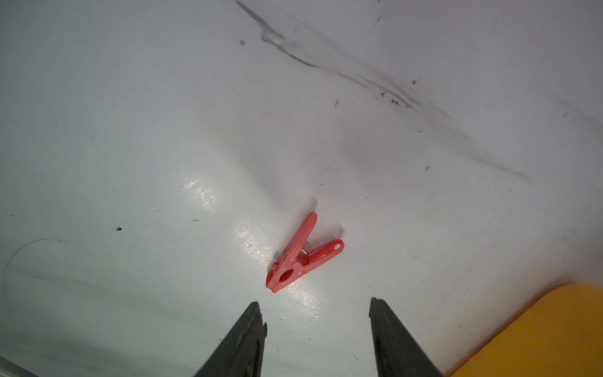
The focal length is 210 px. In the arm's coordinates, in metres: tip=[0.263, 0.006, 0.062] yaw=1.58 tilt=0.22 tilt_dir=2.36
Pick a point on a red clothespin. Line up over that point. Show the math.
Red clothespin: pixel (296, 262)
Spot straight below the gripper: (297, 246)
Error right in the picture ≈ -0.001 m
Error up in the picture ≈ -0.011 m
Picture right, in the arm's axes = (cos(yaw), sin(yaw)) = (cos(1.58), sin(1.58)) = (-0.009, 1.000)
Picture up, in the arm's axes = (-sin(yaw), cos(yaw)) = (-1.000, -0.009)
Move = error right × picture right + error up × picture up = -0.001 × (-0.009, 1.000) + (-0.011) × (-1.000, -0.009) = (0.011, -0.001) m
Target = tip + move = (0.263, 0.006) + (0.011, -0.001) = (0.274, 0.005) m
Length of the move = √(0.011² + (-0.001)²) = 0.011 m
Lined up to begin with (within 0.02 m)? 0.011 < 0.02, so yes
